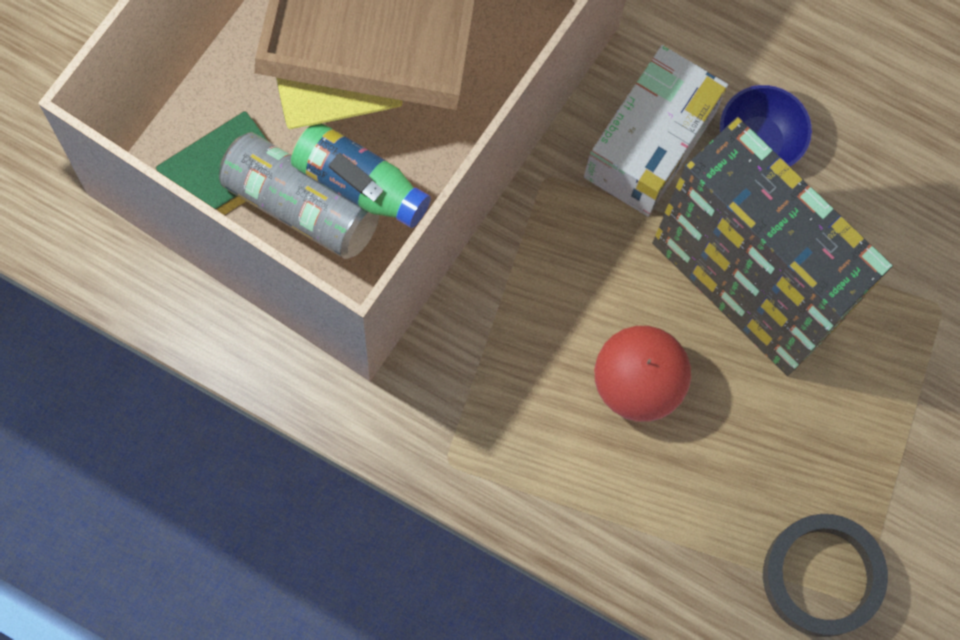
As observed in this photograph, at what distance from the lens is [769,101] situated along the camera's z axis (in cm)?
163.3

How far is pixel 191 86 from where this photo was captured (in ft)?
5.350

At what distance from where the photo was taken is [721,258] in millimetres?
1498

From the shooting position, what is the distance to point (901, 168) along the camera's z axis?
1638mm

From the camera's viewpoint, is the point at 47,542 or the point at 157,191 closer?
the point at 157,191

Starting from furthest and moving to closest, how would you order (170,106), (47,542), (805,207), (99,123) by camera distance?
(47,542) > (170,106) > (99,123) > (805,207)

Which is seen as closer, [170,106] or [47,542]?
[170,106]

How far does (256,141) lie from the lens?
1535 mm

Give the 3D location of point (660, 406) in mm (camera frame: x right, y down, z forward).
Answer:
(150, 72, 1515)

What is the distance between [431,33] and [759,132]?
0.338 m

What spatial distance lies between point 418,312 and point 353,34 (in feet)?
0.852

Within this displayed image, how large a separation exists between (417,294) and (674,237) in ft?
0.736

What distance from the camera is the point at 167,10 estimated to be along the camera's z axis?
150.0cm

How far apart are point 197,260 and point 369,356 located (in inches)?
7.31

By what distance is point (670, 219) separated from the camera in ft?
5.009

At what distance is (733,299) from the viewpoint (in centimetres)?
154.8

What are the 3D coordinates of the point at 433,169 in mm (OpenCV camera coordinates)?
(-41, -133, 1619)
